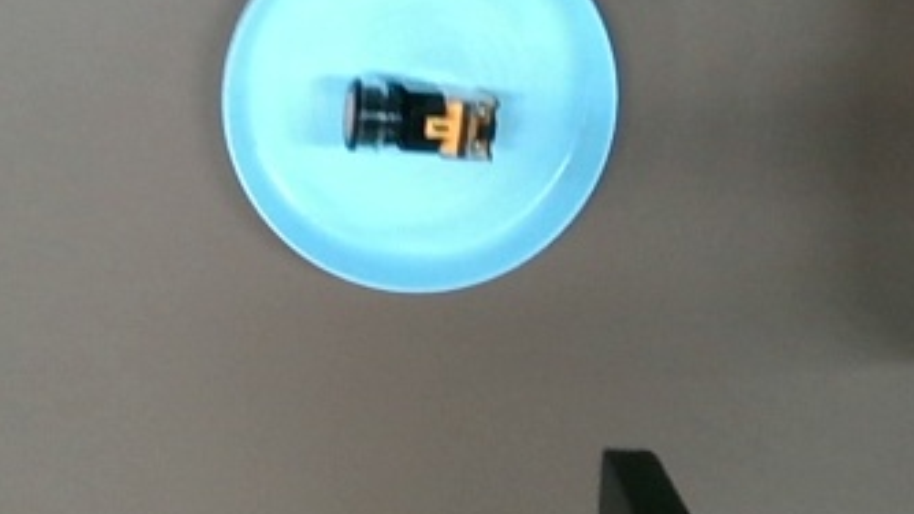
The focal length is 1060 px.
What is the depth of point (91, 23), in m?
0.51
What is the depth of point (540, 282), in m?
0.54
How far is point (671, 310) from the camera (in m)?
0.54
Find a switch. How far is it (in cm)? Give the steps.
Position in the image: (420, 118)
Endpoints: (344, 111), (494, 127)
Apparent span = sqrt((494 - 344)^2 + (127 - 111)^2) = 151 px
Actual span: about 6.9 cm
Depth = focal length * actual span / apparent span = 1060 * 6.9 / 151 = 48.4 cm
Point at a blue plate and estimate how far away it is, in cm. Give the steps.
Position in the image: (291, 181)
Endpoints: (223, 98), (617, 98)
Apparent span = 617 - 223 = 394 px
Actual span: about 18.7 cm
Depth = focal length * actual span / apparent span = 1060 * 18.7 / 394 = 50.3 cm
